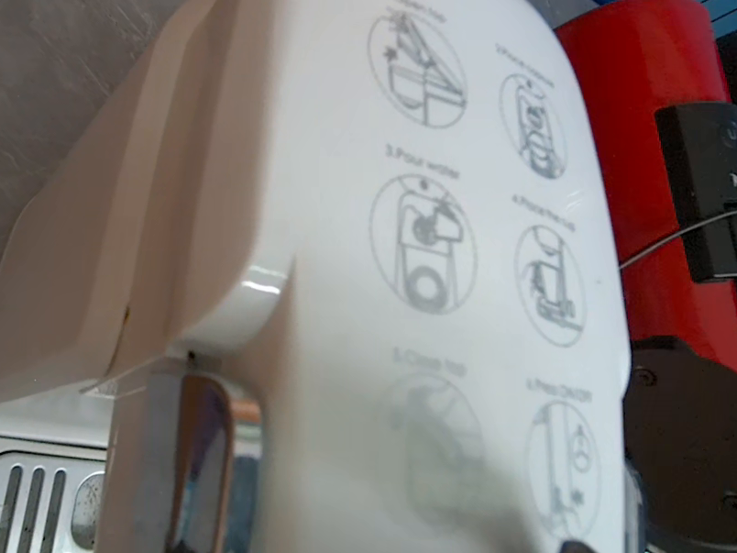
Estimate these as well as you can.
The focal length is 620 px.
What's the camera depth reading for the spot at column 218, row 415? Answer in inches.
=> 3.3 in.
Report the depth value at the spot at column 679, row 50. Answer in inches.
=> 11.9 in.
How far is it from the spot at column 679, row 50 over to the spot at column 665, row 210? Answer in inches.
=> 2.9 in.
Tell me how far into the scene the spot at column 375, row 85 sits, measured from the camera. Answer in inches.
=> 4.4 in.
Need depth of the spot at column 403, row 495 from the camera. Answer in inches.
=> 3.7 in.
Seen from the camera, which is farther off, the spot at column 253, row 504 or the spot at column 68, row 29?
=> The spot at column 68, row 29.
